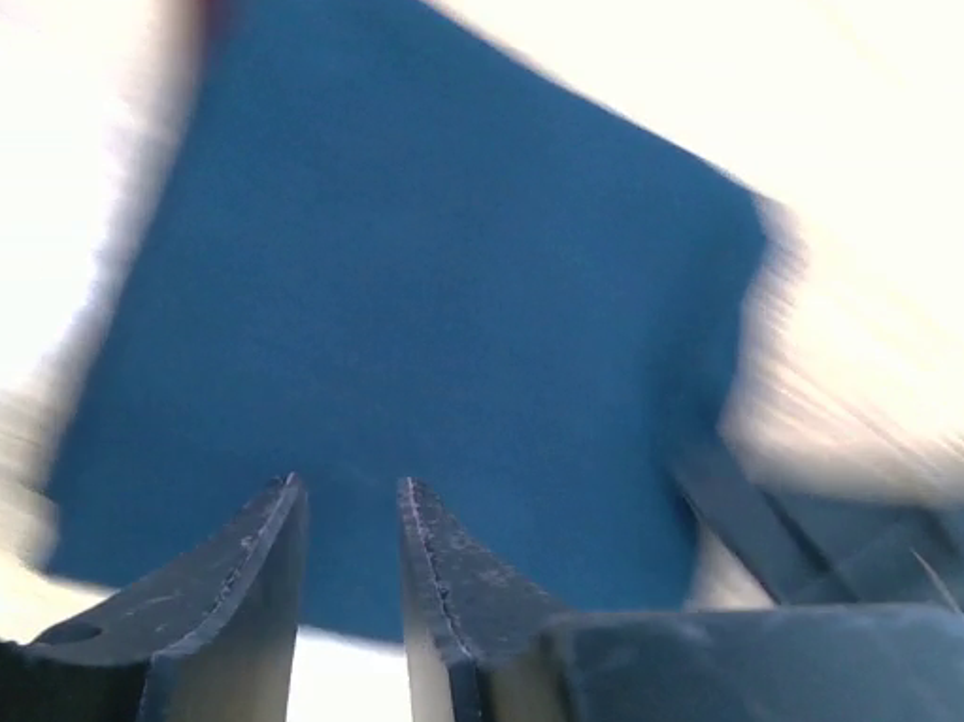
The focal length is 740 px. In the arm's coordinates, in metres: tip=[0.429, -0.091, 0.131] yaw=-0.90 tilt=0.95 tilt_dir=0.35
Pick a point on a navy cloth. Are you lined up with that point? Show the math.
Navy cloth: pixel (421, 264)
Spot straight below the gripper: (228, 458)
Offset right in the picture ≈ 0.072 m
Offset up in the picture ≈ 0.070 m
Picture right, in the arm's axes = (cos(yaw), sin(yaw)) = (cos(-0.90), sin(-0.90)) = (0.622, -0.783)
Picture up, in the arm's axes = (-sin(yaw), cos(yaw)) = (0.783, 0.622)
Move = offset right × picture right + offset up × picture up = 0.072 × (0.622, -0.783) + 0.070 × (0.783, 0.622) = (0.100, -0.013) m
Target = tip + move = (0.429, -0.091) + (0.100, -0.013) = (0.529, -0.104) m
Distance to move = √(0.100² + (-0.013)²) = 0.101 m
Lined up (within 0.02 m)? 0.101 ≥ 0.02, so no
